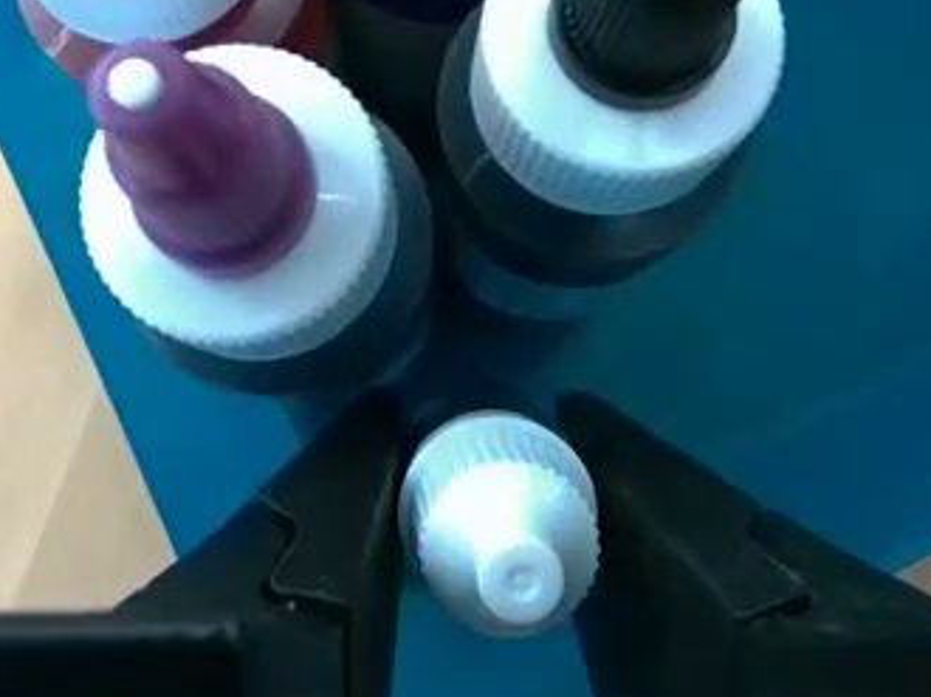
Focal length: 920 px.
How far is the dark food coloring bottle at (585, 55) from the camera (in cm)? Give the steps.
True size ≈ 2.6 cm
Endpoints: (484, 6), (746, 133)
Size in pixels = √((746 - 484)² + (133 - 6)²) = 291 px
Depth = focal length × true size / size in pixels = 920 × 2.6 / 291 = 8.2 cm
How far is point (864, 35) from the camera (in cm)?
17.9
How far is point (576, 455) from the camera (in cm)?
9.1
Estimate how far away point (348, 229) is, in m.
0.08
